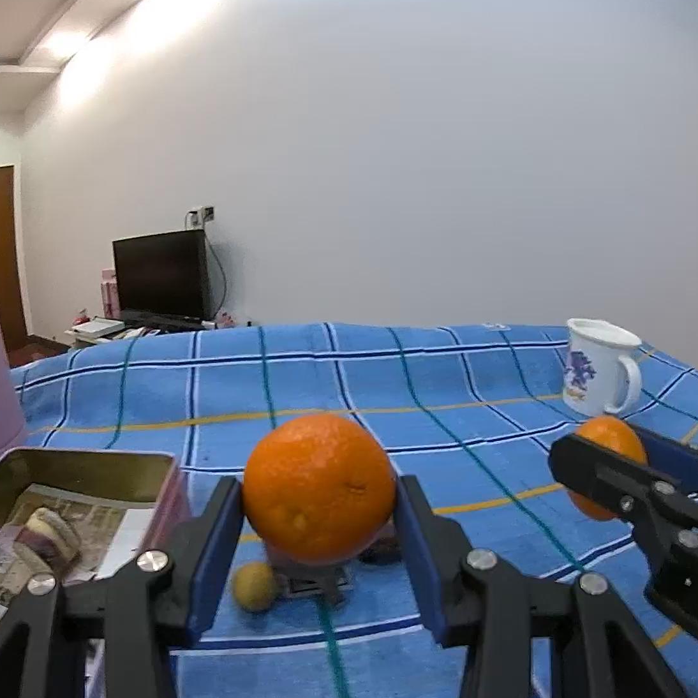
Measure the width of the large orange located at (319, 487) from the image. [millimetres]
44 millimetres
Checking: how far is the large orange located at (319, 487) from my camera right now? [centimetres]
10.2 centimetres
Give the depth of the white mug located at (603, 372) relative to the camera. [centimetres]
34.9 centimetres
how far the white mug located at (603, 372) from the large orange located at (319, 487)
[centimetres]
40.4 centimetres
